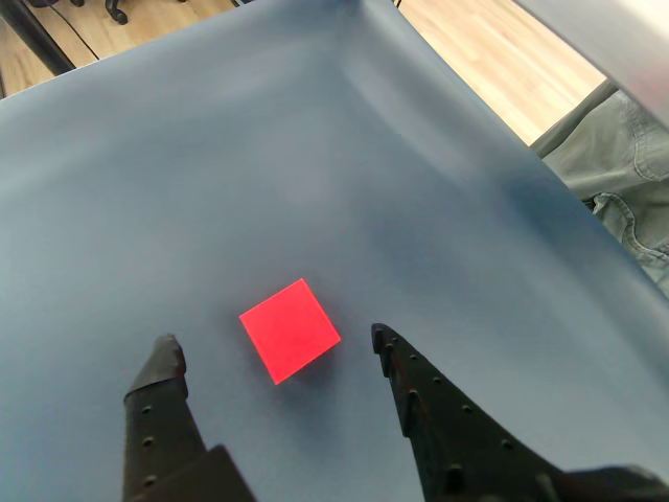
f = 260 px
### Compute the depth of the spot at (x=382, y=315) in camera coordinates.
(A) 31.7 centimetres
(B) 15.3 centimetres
B

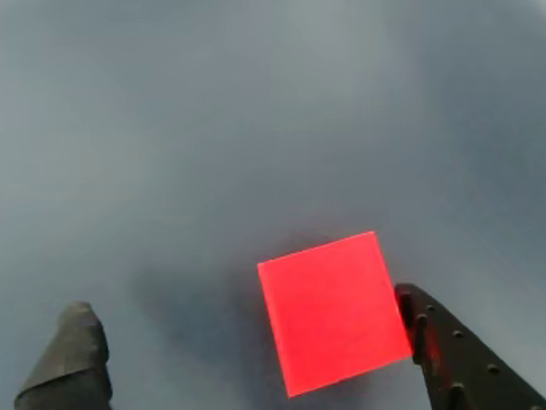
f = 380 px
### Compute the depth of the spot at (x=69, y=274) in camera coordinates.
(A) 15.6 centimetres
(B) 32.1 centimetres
A

